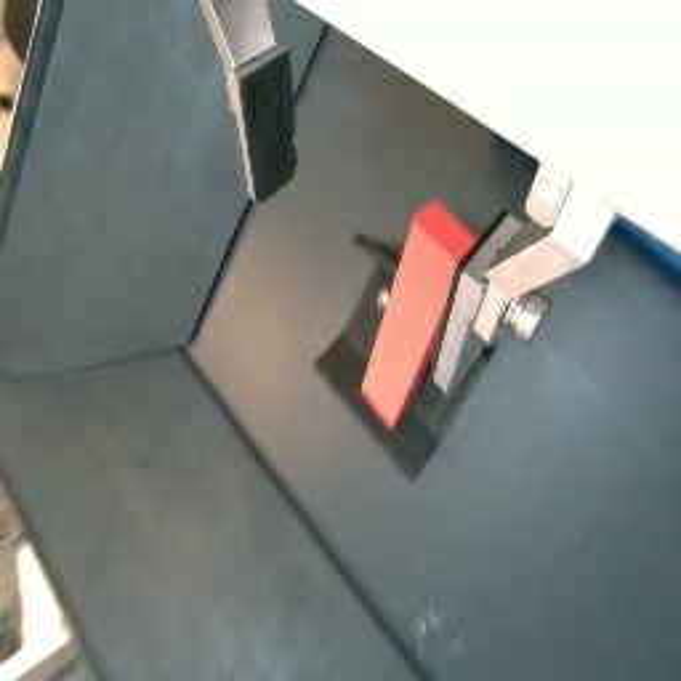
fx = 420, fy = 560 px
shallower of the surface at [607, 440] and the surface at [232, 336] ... the surface at [607, 440]
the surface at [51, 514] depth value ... 423 millimetres
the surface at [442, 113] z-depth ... 363 millimetres
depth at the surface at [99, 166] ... 414 millimetres
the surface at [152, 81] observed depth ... 393 millimetres
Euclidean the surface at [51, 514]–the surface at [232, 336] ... 229 millimetres
